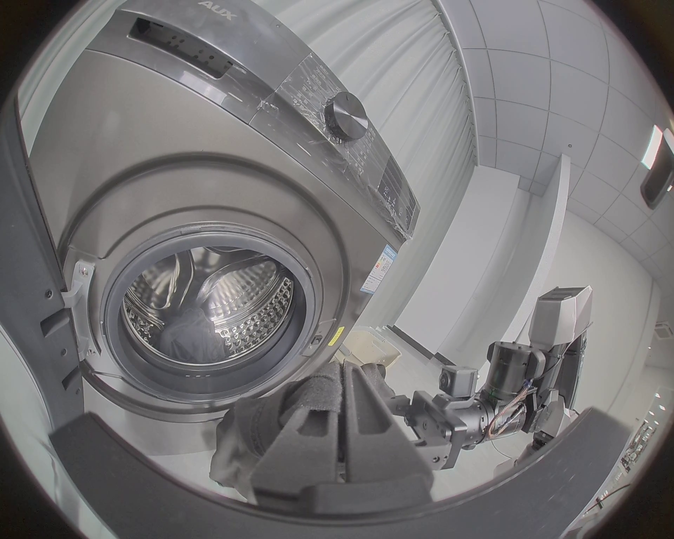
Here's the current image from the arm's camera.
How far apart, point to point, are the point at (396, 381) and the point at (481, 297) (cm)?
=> 167 cm
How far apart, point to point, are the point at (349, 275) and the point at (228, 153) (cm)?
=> 26 cm
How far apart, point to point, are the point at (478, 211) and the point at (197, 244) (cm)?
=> 291 cm
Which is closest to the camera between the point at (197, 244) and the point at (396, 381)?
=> the point at (197, 244)
